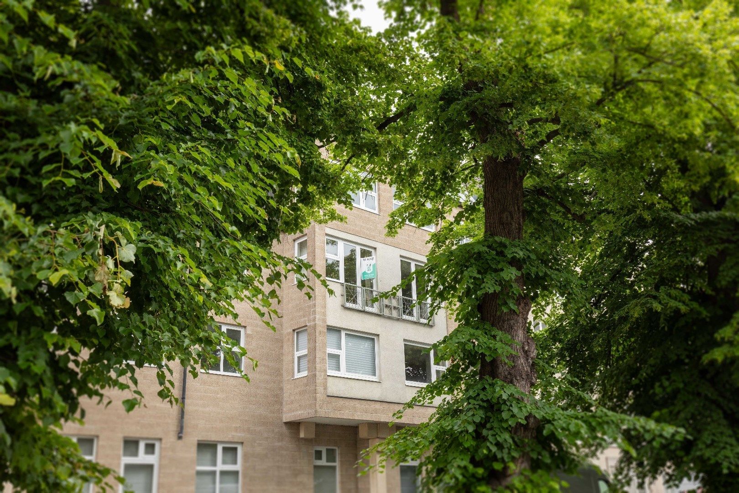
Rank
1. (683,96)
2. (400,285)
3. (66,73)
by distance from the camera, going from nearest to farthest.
(66,73), (683,96), (400,285)

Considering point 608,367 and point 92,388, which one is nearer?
point 92,388

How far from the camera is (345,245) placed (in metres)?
18.3

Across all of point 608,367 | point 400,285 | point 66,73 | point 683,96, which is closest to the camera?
point 66,73

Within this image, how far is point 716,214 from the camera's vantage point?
17.6 ft

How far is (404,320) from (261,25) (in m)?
14.2

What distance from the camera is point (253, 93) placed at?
263 inches

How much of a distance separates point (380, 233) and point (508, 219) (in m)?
11.1

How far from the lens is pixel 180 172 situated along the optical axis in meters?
6.31

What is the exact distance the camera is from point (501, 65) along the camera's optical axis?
6.17m

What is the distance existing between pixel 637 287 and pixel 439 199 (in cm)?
409

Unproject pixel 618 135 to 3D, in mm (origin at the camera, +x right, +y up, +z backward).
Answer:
(2381, 1061, -6285)

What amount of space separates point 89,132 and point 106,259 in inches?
40.2

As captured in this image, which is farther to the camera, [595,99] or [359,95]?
[359,95]

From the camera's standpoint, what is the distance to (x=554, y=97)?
248 inches

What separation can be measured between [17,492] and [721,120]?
5961mm

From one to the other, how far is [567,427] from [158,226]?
4.38m

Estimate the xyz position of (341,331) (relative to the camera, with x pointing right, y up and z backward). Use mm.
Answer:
(-719, -2206, -17156)

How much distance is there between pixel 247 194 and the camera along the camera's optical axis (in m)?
6.99

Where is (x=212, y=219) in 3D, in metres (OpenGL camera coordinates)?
(-1.75, 0.30, -7.34)

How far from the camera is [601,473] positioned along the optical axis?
19.2 ft

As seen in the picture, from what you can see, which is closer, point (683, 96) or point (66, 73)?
point (66, 73)

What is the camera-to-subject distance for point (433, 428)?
7.38 metres
